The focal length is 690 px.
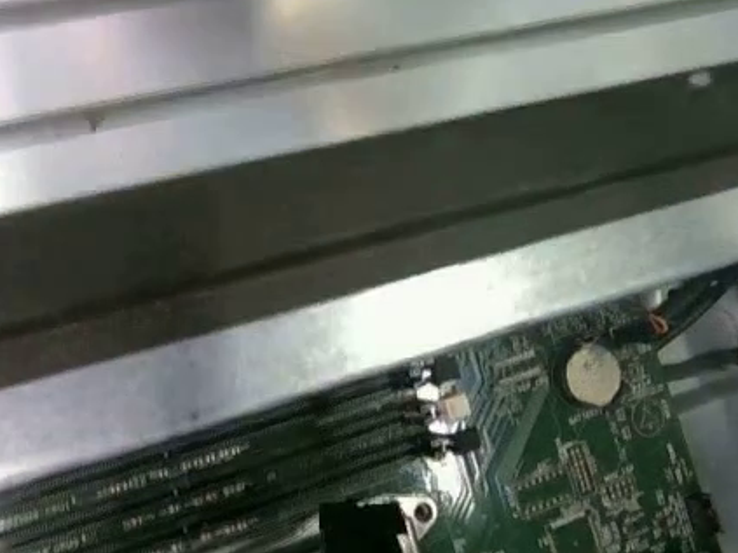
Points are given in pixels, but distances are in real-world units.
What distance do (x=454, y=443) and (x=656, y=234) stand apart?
143 millimetres

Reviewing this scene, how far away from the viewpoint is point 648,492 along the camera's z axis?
234mm

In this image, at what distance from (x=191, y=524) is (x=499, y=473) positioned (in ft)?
0.313

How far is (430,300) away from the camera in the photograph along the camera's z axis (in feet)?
0.189

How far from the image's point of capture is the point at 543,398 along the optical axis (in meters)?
0.228

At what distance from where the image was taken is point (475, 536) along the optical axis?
21.4 centimetres

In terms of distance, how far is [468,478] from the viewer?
0.710ft

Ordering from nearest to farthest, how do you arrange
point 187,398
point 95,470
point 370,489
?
1. point 187,398
2. point 95,470
3. point 370,489

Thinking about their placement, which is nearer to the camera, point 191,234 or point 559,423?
point 191,234

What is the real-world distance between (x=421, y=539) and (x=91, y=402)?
0.178m

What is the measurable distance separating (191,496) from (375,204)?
6.18 inches

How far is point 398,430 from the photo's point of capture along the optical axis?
0.687 ft

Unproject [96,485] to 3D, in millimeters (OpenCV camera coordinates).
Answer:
(-74, 57, 183)

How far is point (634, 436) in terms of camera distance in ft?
0.774

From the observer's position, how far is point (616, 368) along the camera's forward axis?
0.230 m

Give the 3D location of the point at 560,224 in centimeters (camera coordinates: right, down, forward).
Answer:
(1.7, -0.5, 6.2)

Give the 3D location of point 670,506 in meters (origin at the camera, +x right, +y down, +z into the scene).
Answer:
(0.100, 0.077, 0.236)

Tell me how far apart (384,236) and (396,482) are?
0.540 feet

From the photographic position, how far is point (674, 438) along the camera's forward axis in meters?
0.240

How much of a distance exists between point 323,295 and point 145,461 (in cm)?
15.3

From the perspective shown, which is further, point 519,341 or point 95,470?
point 519,341

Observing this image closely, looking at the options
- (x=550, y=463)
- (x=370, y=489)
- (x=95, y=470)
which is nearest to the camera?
(x=95, y=470)

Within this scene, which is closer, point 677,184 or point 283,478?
point 677,184
